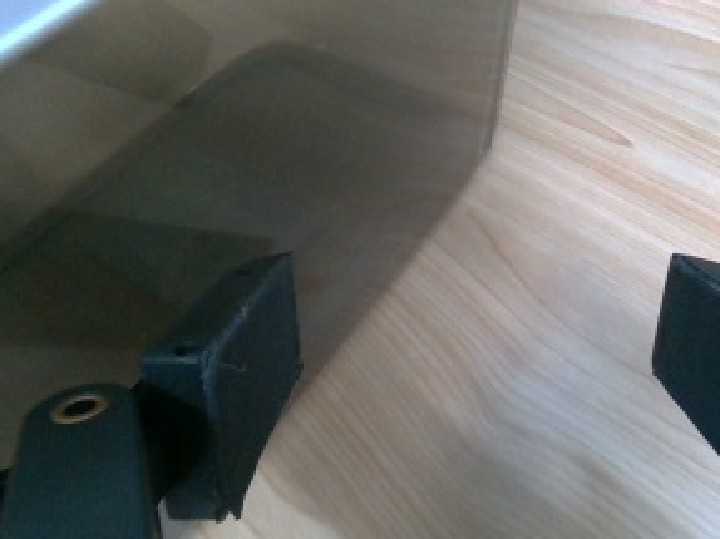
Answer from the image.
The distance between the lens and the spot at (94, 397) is 2.7 in.
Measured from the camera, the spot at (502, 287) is 6.2 in away.
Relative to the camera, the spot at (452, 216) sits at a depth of 6.9 in.
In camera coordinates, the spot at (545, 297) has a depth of 6.1 in.
